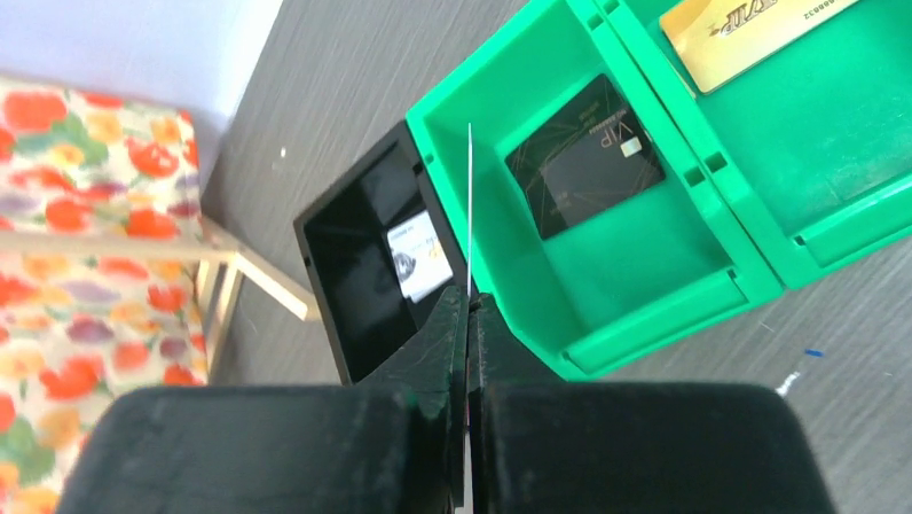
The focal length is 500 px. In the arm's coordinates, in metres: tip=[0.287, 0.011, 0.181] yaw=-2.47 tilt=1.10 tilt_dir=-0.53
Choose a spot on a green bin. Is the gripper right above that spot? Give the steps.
Green bin: pixel (605, 290)
Where the gripper would land: (643, 300)
Error right in the image ≈ -0.023 m
Error up in the image ≈ 0.007 m
Image right, in the arm's axes = (cos(yaw), sin(yaw)) = (cos(-2.47), sin(-2.47)) = (-0.783, -0.622)
Image up, in the arm's axes = (-sin(yaw), cos(yaw)) = (0.622, -0.783)
Move = error right * image right + error up * image up = -0.023 * (-0.783, -0.622) + 0.007 * (0.622, -0.783) = (0.022, 0.009) m
New position = tip + move = (0.287, 0.011) + (0.022, 0.009) = (0.309, 0.020) m
Distance to move = sqrt(0.022^2 + 0.009^2) = 0.024 m
Lined up (within 0.02 m)? 0.024 >= 0.02, so no
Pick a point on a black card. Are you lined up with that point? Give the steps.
Black card: pixel (584, 164)
Where the gripper would land: (643, 300)
Error right in the image ≈ -0.032 m
Error up in the image ≈ 0.084 m
Image right, in the arm's axes = (cos(yaw), sin(yaw)) = (cos(-2.47), sin(-2.47)) = (-0.783, -0.622)
Image up, in the arm's axes = (-sin(yaw), cos(yaw)) = (0.622, -0.783)
Move = error right * image right + error up * image up = -0.032 * (-0.783, -0.622) + 0.084 * (0.622, -0.783) = (0.077, -0.046) m
New position = tip + move = (0.287, 0.011) + (0.077, -0.046) = (0.364, -0.035) m
Distance to move = sqrt(0.077^2 + (-0.046)^2) = 0.090 m
Lined up (within 0.02 m)? 0.090 >= 0.02, so no
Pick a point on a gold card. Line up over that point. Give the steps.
Gold card: pixel (763, 2)
Where the gripper would land: (643, 300)
Error right in the image ≈ 0.071 m
Error up in the image ≈ 0.150 m
Image right, in the arm's axes = (cos(yaw), sin(yaw)) = (cos(-2.47), sin(-2.47)) = (-0.783, -0.622)
Image up, in the arm's axes = (-sin(yaw), cos(yaw)) = (0.622, -0.783)
Move = error right * image right + error up * image up = 0.071 * (-0.783, -0.622) + 0.150 * (0.622, -0.783) = (0.038, -0.162) m
New position = tip + move = (0.287, 0.011) + (0.038, -0.162) = (0.325, -0.151) m
Distance to move = sqrt(0.038^2 + (-0.162)^2) = 0.166 m
Lined up already (within 0.02 m)? 0.166 >= 0.02, so no
